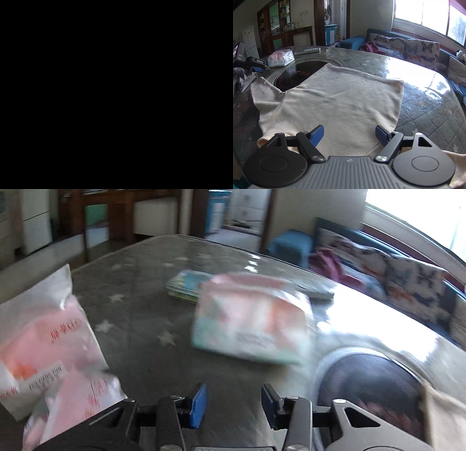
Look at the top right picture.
So how far away from us is the spot at pixel (378, 106) in this picture? Give it in mm. A rough figure will do.

231 mm or so.

What's the distance to the cream shirt at (337, 101) from the camera position? Give it in mm. A rough figure will do.

Close to 242 mm.

what's the gap in depth from the spot at pixel (363, 175) to the table at (429, 116)
Give it in mm. A rough figure will do.

Looks like 173 mm.

